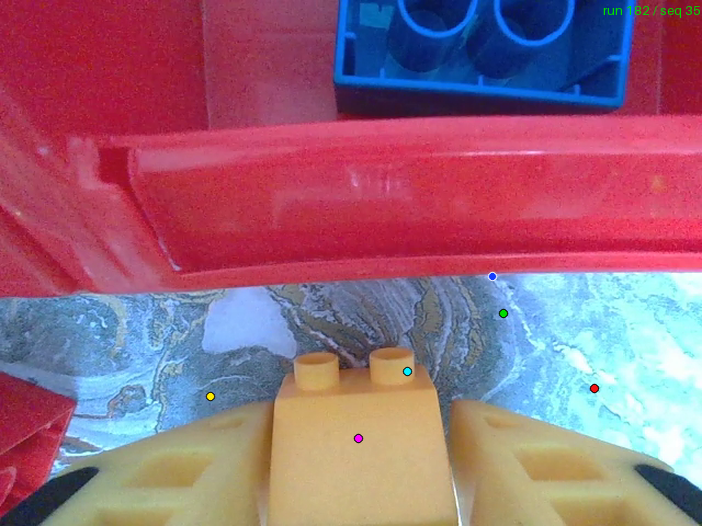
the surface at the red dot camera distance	4.0 inches.
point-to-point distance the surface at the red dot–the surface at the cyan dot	2.0 inches.
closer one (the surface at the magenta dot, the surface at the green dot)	The surface at the magenta dot.
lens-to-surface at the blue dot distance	3.9 inches.
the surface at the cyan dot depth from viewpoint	3.2 inches.
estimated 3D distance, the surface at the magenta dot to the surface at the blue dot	1.9 inches.
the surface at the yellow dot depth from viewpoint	3.9 inches.
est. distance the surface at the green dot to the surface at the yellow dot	2.8 inches.
